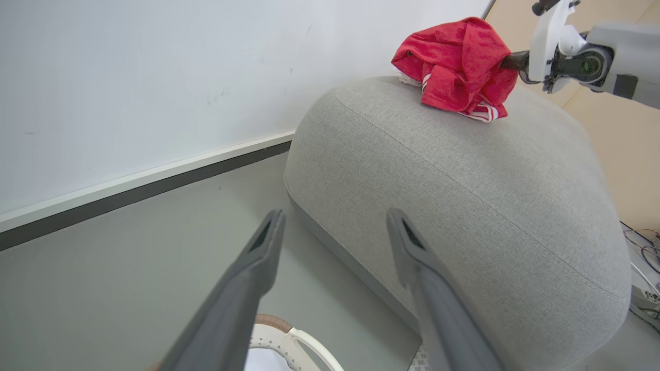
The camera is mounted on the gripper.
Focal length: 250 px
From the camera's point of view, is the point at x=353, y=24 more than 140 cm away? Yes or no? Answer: No.
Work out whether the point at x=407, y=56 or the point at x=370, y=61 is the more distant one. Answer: The point at x=370, y=61.
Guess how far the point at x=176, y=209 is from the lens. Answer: 52.0 cm.
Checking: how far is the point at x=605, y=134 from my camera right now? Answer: 103.4 cm.
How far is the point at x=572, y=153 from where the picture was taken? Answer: 44.5 cm.
